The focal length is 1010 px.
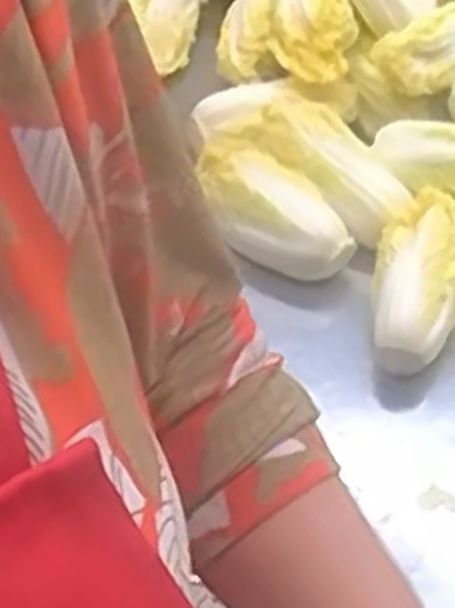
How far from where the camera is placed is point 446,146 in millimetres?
656

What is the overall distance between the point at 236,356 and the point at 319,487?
2.28 inches

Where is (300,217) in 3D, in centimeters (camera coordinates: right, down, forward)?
(4.4, -5.0, 61.8)

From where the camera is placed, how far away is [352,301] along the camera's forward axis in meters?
0.65

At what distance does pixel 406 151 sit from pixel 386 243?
86 mm

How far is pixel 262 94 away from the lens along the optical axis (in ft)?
2.21

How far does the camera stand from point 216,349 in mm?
372

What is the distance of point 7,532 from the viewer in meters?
0.20

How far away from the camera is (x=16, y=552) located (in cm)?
20.3

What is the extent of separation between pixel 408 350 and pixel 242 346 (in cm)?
20.2

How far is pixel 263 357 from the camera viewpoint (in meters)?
0.38

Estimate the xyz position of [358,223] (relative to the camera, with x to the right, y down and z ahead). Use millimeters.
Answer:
(80, -48, 629)

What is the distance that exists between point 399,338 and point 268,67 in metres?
0.26

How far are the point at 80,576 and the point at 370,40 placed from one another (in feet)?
1.92

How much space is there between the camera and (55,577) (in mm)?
209

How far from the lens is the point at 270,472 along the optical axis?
353 millimetres

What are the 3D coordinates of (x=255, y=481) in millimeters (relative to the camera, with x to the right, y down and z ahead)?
(10, 62, 351)
